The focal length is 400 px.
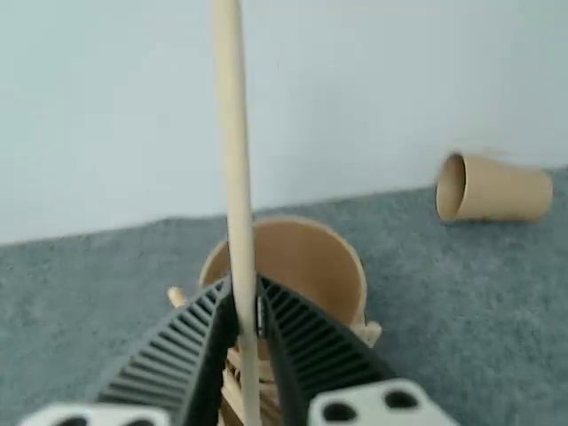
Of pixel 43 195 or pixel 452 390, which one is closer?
pixel 452 390

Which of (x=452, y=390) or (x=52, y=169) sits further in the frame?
(x=52, y=169)

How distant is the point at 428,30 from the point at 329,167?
15.1 cm

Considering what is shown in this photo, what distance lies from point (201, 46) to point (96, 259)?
0.205m

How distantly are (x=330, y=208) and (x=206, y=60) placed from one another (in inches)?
6.75

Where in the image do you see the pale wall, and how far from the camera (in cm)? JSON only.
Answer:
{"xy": [399, 71], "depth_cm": 35.4}

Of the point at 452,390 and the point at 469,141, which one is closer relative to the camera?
the point at 452,390

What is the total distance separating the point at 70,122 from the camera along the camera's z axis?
0.363m

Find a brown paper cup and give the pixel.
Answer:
(297, 257)

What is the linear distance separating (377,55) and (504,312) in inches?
9.04

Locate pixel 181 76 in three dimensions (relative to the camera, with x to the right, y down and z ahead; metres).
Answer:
(-0.080, -0.113, 0.344)

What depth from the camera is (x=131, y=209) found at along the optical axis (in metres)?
0.422

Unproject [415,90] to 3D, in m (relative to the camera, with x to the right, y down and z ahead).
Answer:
(0.127, -0.109, 0.369)

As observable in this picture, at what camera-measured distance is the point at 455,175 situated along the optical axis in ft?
1.313

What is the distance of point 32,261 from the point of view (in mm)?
364

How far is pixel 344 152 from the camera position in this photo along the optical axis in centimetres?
40.9

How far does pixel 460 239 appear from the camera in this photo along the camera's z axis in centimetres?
35.8

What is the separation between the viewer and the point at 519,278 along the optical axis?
0.331 meters

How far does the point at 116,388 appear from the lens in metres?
0.082
